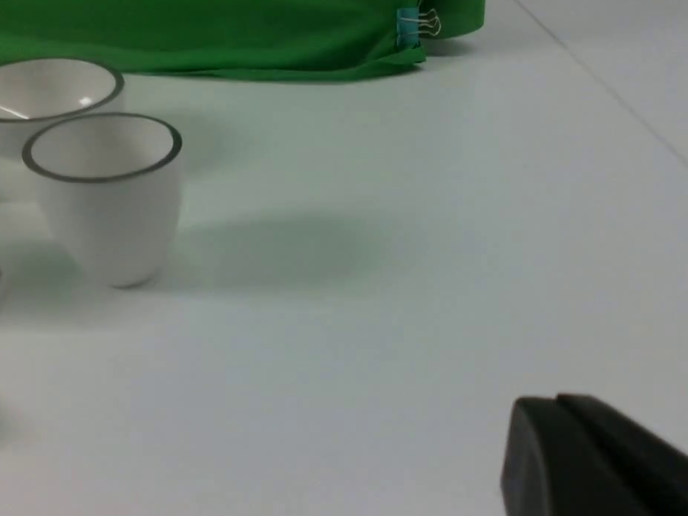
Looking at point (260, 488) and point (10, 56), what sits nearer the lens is point (260, 488).
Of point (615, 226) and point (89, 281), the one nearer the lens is point (89, 281).
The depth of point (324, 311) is 0.363 meters.
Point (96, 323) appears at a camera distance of 0.345 meters.
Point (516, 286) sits 0.389 meters from the camera.
